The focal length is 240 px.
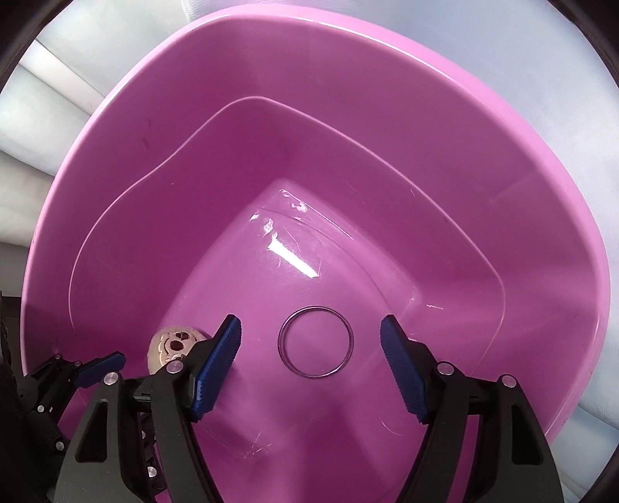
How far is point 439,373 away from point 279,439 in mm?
243

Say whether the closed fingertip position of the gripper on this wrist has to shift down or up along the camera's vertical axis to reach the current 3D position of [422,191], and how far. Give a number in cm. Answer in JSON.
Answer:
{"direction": "up", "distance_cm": 7.4}

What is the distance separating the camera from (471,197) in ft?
0.273

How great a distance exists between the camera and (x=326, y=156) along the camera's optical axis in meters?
0.147

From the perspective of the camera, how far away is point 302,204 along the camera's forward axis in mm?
240

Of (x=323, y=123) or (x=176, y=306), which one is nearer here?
(x=323, y=123)

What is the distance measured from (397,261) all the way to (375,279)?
2.9 cm

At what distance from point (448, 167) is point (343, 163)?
7.5cm

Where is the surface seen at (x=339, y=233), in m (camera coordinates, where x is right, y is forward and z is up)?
(0.028, 0.235, 0.030)

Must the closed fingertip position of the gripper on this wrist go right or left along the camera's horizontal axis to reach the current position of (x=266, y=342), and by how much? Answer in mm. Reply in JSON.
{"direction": "left", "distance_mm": 46}

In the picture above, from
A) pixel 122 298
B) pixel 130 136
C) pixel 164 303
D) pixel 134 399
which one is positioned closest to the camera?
pixel 134 399

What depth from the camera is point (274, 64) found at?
8.9 centimetres

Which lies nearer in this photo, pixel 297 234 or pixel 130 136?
pixel 130 136

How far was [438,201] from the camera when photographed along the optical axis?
0.344 feet

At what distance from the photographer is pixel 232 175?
0.186 meters

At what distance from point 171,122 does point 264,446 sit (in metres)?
0.328

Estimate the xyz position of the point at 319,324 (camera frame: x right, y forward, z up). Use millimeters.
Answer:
(9, 230, -59)

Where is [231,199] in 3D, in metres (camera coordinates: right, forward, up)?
(-0.074, 0.208, 0.060)

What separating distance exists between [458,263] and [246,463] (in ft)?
1.046

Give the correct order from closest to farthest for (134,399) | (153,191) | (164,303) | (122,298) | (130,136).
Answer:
(134,399) < (130,136) < (153,191) < (122,298) < (164,303)

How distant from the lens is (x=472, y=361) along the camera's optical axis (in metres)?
0.107

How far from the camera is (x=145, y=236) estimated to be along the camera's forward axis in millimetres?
149

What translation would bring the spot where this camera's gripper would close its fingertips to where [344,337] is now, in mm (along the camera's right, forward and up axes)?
(32, 97, -37)

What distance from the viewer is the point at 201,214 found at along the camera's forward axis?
0.189 meters

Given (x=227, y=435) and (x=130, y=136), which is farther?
(x=227, y=435)

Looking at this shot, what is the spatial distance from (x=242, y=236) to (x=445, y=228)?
19.4cm

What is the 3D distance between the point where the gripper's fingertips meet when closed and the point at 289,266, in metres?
0.115
